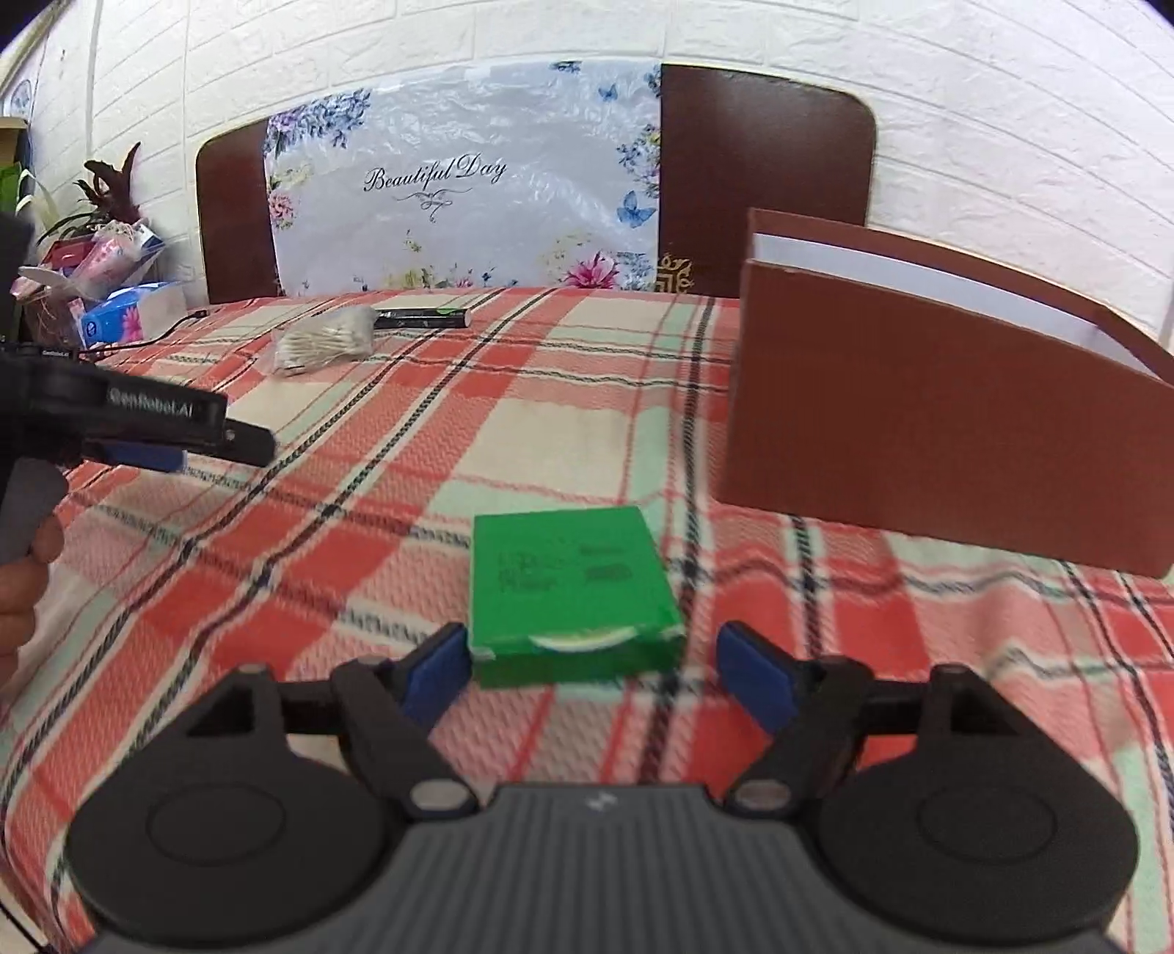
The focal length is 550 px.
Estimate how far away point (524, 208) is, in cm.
45.6
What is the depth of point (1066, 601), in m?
0.161
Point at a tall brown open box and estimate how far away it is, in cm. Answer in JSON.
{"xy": [940, 441], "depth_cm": 17.2}
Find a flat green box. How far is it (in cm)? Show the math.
Location: (569, 580)
Endpoints: (469, 602), (671, 590)
Apparent size = sqrt((671 - 469)^2 + (602 - 590)^2) = 202 px
Physical size ≈ 5.1 cm
Distance from the camera = focal length * physical size / apparent size = 550 * 5.1 / 202 = 13.9 cm
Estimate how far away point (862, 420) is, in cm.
17.7
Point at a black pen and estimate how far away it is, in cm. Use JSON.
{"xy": [423, 318], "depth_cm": 37.9}
